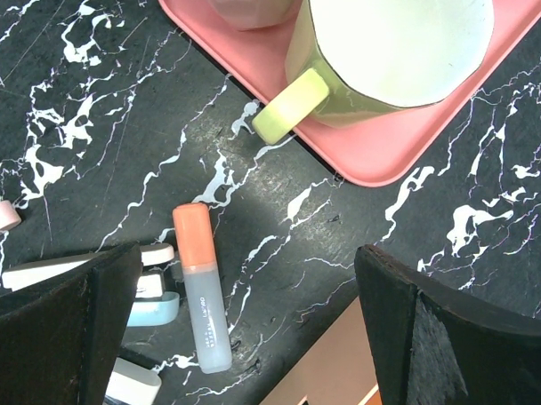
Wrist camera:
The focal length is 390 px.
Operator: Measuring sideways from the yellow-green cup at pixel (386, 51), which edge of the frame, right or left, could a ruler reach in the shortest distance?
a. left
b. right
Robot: b
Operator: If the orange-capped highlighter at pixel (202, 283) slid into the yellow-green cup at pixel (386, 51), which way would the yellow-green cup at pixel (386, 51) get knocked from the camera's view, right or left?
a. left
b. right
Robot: b
